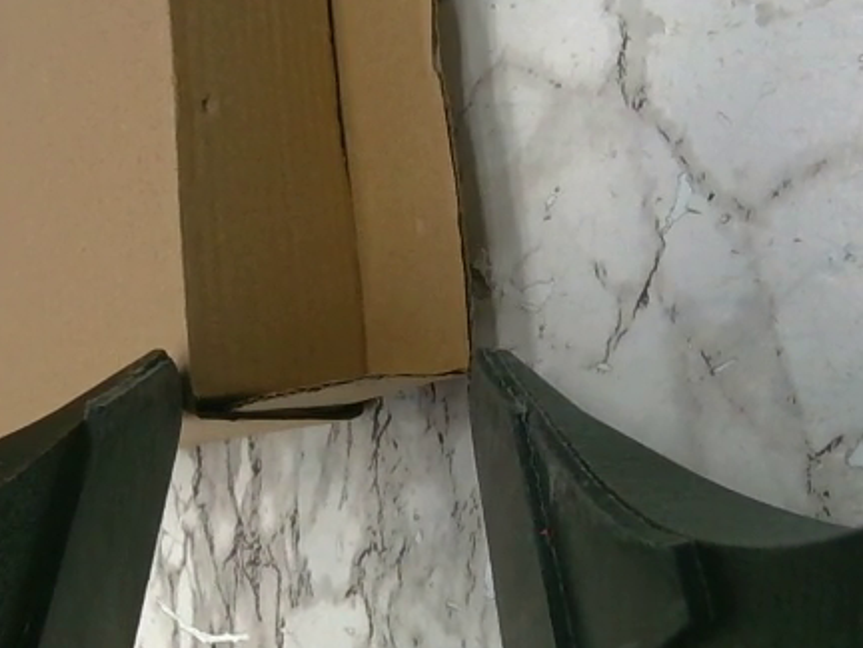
- keeping the gripper still, which horizontal direction in the frame should the box at column 220, row 189 go to line up with it?
- Right
- Would the fingertips end up short of the box at column 220, row 189 if the gripper moved forward exactly 80 millimeters? Reply YES or NO.
- NO
